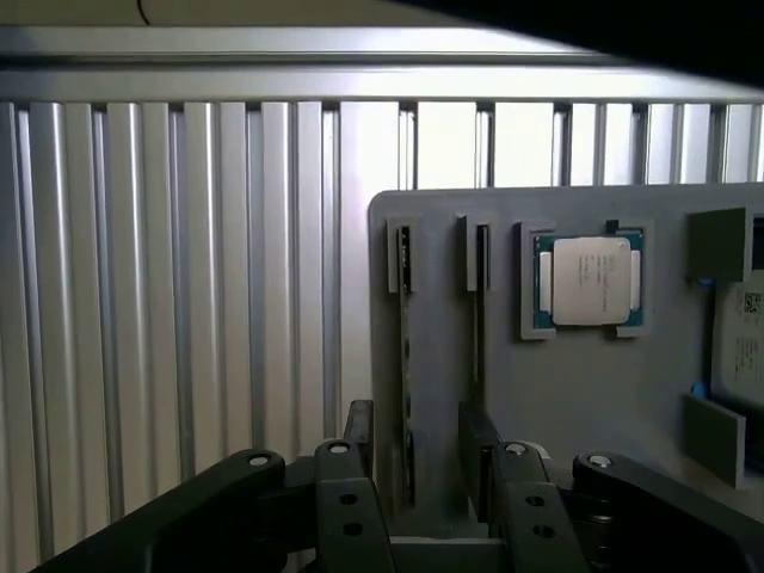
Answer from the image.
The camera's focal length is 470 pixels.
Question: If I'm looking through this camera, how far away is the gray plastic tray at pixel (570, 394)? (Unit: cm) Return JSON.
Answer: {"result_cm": 24.3}

